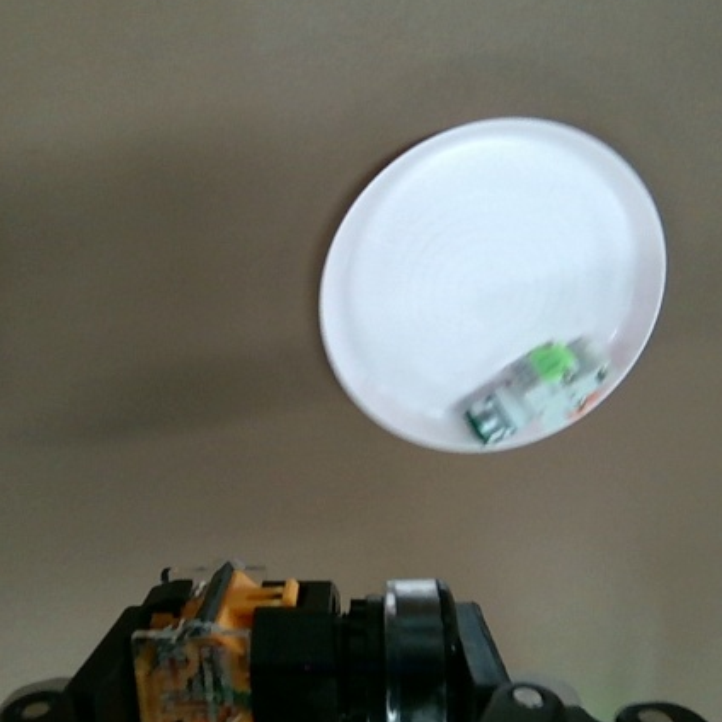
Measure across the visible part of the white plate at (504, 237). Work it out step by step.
Actual size ≈ 18.6 cm
Edges: (340, 383), (643, 185)
Size in the image = √((643 − 340)² + (383 − 185)²) = 362 px
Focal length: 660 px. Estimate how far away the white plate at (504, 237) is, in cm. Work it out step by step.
Distance from the camera = focal length × actual size / size in the image = 660 × 18.6 / 362 = 33.9 cm
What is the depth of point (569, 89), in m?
0.321
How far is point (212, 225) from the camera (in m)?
0.344
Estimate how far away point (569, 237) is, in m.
0.352
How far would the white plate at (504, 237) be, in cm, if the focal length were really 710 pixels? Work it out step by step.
Distance from the camera = focal length × actual size / size in the image = 710 × 18.6 / 362 = 36.5 cm
